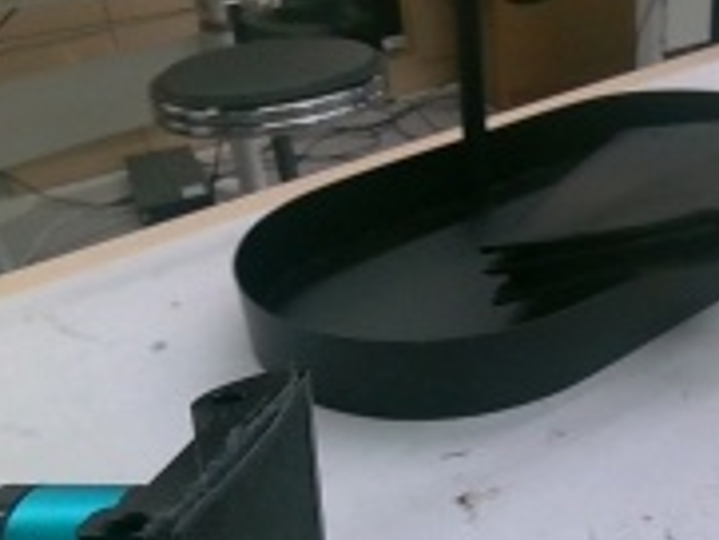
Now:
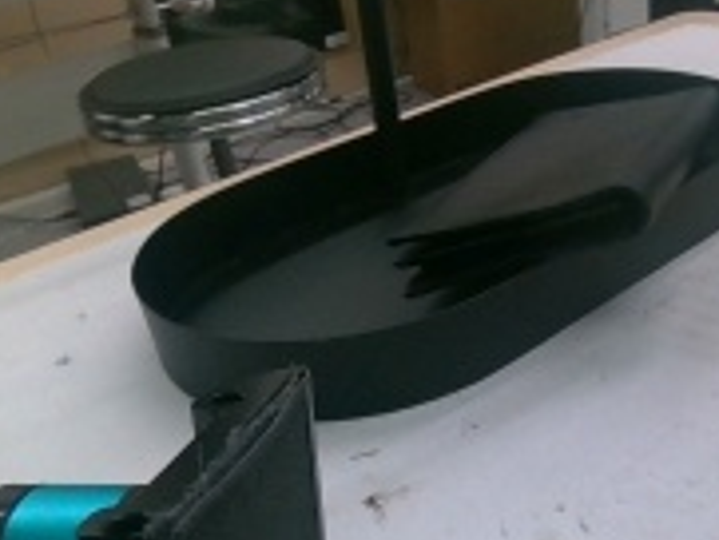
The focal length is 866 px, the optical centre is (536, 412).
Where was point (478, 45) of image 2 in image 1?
[534, 55]
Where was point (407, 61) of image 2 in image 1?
[452, 67]
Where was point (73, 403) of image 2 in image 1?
[170, 387]
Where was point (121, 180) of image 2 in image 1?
[178, 170]
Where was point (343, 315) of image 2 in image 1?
[429, 318]
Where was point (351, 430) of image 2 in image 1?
[439, 431]
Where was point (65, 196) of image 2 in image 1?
[123, 182]
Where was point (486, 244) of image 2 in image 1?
[578, 257]
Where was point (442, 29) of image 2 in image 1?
[499, 37]
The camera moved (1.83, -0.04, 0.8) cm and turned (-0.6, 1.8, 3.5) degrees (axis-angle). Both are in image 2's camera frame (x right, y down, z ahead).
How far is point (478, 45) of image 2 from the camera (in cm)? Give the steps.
Match in image 1: (534, 55)
Lens distortion: small
Corrected for the turn = (534, 55) rotated by (0.6, -1.8, -3.5) degrees = (485, 46)
Shift in x = 485 - 478 = 7 px, too small to triangulate
Depth by eye ≈ 252.1 cm
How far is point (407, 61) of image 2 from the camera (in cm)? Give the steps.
Match in image 1: (452, 67)
Lens distortion: small
Corrected for the turn = (452, 67) rotated by (0.6, -1.8, -3.5) degrees = (403, 62)
Shift in x = 403 - 407 = -4 px, too small to triangulate
Depth by eye ≈ 272.2 cm
